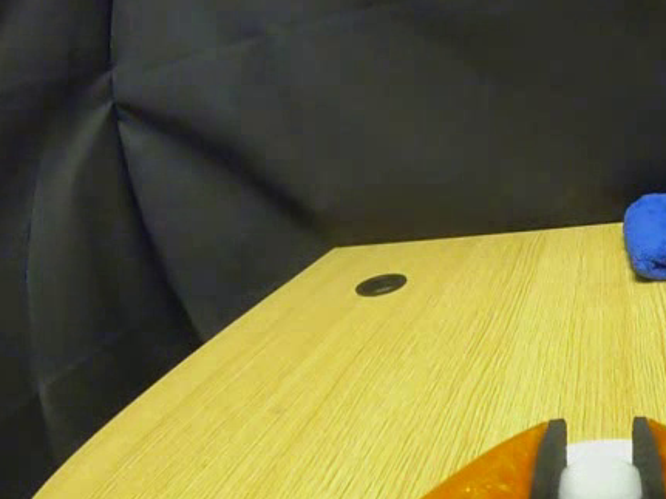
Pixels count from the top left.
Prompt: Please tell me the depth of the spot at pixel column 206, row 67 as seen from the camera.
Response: approximately 0.621m

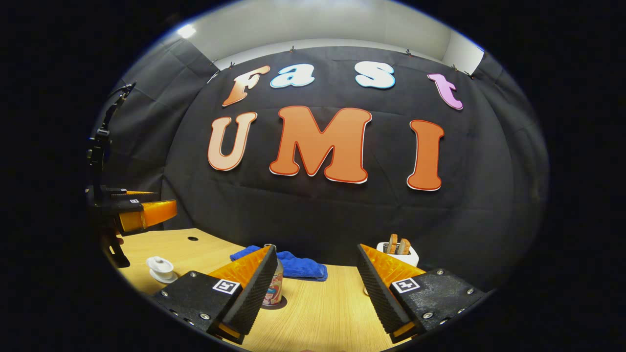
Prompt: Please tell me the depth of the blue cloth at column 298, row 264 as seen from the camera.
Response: approximately 0.515m

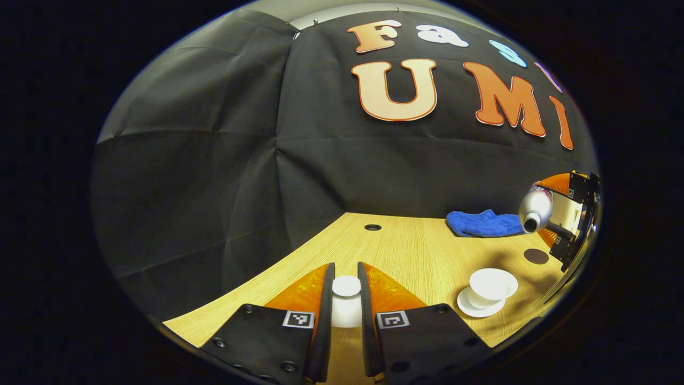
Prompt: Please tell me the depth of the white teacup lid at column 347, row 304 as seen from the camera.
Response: approximately 0.088m

